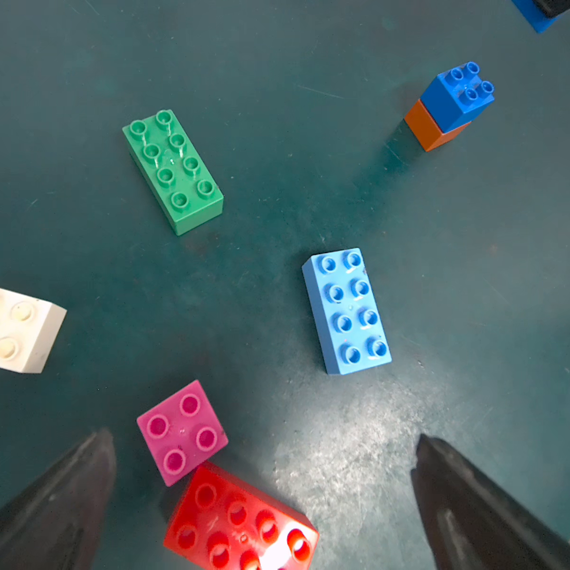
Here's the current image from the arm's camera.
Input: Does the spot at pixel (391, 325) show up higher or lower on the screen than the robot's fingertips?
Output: Higher
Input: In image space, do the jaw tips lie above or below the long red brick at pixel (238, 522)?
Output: Above
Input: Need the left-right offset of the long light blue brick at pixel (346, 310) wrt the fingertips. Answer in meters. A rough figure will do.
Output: Right 0.04 m
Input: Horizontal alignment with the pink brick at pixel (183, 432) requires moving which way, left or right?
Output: Left
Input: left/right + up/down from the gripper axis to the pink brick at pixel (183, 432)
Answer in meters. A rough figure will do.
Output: Left 0.04 m; down 0.04 m
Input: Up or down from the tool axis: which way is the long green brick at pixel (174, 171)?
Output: Up
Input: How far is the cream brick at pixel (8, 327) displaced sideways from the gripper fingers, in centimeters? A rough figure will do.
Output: Left 12 cm
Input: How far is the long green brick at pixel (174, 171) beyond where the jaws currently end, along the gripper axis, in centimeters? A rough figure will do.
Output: About 12 cm
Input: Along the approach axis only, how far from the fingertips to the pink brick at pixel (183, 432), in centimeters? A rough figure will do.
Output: About 4 cm
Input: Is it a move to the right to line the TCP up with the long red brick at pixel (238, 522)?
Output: Nope
